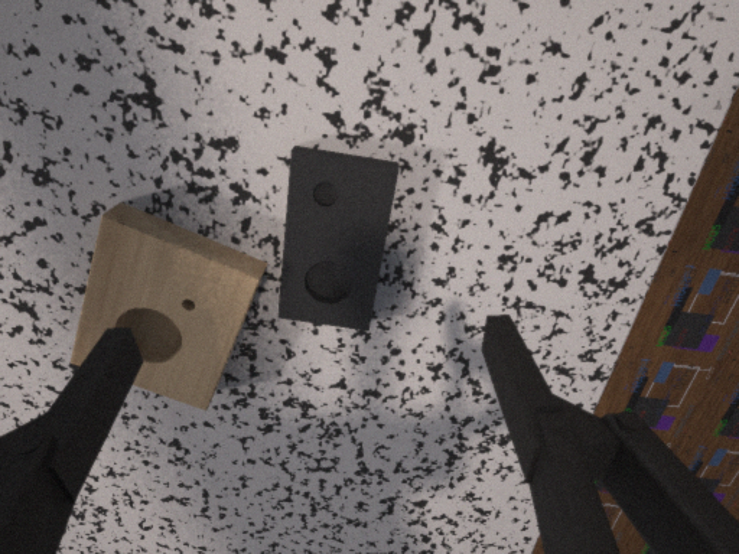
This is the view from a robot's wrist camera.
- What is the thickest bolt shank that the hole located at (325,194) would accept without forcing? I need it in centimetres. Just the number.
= 1.0
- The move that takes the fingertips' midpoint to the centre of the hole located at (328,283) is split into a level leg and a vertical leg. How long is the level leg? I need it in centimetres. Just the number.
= 2.2
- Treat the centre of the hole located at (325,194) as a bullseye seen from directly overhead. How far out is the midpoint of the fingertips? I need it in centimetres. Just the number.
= 1.9
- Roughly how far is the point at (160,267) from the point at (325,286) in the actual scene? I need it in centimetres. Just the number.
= 7.0
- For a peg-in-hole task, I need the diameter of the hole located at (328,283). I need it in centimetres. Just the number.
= 2.1
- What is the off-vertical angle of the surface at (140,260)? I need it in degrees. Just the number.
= 90
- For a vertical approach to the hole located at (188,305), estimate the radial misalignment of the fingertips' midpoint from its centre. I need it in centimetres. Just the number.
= 7.2
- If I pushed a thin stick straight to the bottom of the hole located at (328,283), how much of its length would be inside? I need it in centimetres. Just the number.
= 0.6
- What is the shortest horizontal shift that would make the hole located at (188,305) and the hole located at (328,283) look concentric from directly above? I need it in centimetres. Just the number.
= 6.2
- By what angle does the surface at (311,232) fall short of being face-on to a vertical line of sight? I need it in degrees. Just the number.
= 0
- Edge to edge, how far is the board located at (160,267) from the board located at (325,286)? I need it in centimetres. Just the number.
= 0.8
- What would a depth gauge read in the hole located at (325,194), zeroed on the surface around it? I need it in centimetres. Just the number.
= 0.3
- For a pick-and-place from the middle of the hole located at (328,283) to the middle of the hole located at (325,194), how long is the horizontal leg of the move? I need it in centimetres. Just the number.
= 4.0
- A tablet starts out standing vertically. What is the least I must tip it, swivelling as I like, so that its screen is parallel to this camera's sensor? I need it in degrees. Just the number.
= 63
